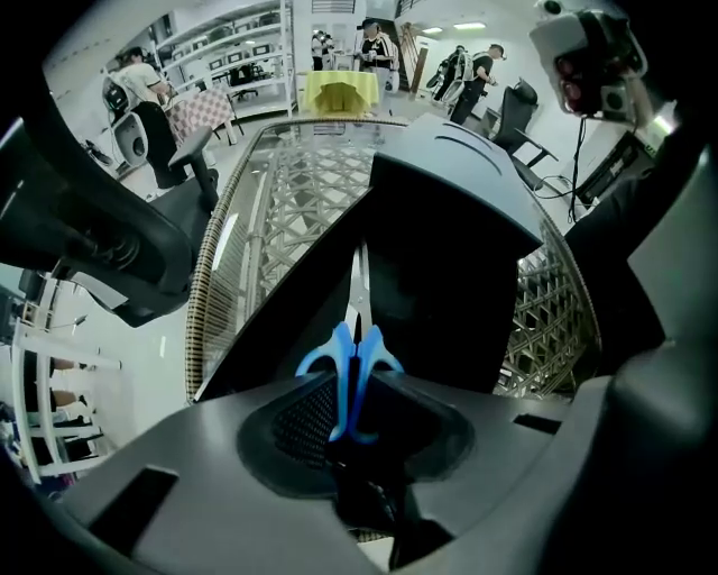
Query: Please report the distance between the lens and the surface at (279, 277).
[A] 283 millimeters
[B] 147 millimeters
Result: [B]
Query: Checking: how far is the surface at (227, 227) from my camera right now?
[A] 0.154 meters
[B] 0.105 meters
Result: [A]
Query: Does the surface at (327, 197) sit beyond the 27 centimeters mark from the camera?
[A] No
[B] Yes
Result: [A]
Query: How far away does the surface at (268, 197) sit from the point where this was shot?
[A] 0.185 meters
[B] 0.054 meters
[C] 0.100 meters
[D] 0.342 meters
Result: [A]
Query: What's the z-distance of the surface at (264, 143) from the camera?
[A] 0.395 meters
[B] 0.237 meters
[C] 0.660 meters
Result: [B]
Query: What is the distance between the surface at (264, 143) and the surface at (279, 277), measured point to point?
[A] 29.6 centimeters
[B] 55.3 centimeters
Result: [A]
